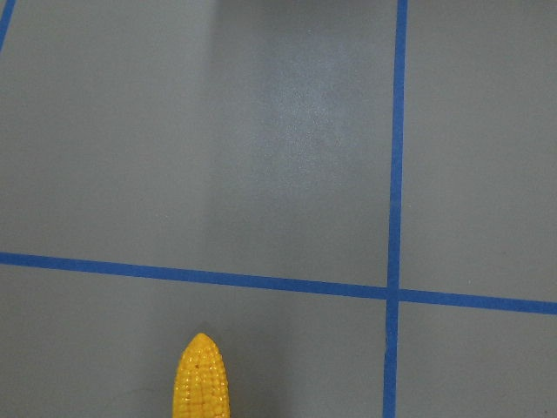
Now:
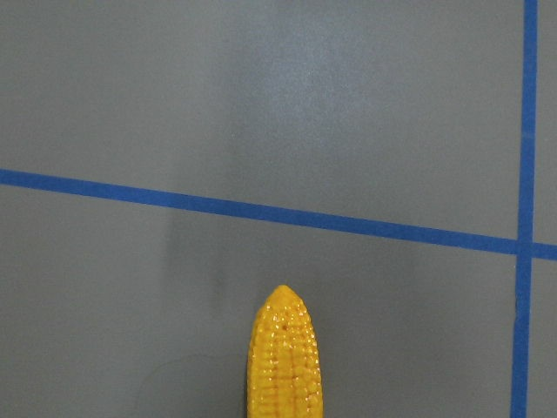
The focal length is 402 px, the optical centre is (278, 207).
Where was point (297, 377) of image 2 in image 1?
[205, 403]
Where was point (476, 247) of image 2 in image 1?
[355, 295]
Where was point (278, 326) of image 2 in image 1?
[192, 366]
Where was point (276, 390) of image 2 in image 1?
[189, 413]
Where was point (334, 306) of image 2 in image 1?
[245, 346]
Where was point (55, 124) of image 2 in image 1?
[34, 215]
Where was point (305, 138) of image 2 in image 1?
[222, 216]
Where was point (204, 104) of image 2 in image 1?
[146, 194]
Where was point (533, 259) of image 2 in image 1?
[400, 302]
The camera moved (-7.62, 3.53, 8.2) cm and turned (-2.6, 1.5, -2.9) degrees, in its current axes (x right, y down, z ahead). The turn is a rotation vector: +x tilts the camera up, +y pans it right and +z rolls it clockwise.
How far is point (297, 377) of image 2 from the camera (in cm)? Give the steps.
Match in image 1: (205, 403)
Lens distortion: small
Corrected for the turn = (205, 403) rotated by (2.6, -1.5, 2.9) degrees = (186, 378)
Disparity in x = 186 - 297 = -111 px
Pixels from centre = 186 - 278 = -92 px
Depth = (focal length * move right - pixels from centre * move ahead) / disparity = (402 * (-7.62) - (-92) * 8.2) / (-111) = (-3063.24 - (-754.4)) / (-111) = -2308.84 / (-111) = 20.8 cm
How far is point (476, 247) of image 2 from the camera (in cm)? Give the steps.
Match in image 1: (355, 295)
Lens distortion: small
Corrected for the turn = (355, 295) rotated by (2.6, -1.5, 2.9) degrees = (339, 279)
Disparity in x = 339 - 476 = -137 px
Pixels from centre = 339 - 278 = 61 px
Depth = (focal length * move right - pixels from centre * move ahead) / disparity = (402 * (-7.62) - 61 * 8.2) / (-137) = (-3063.24 - 500.2) / (-137) = -3563.44 / (-137) = 26.0 cm
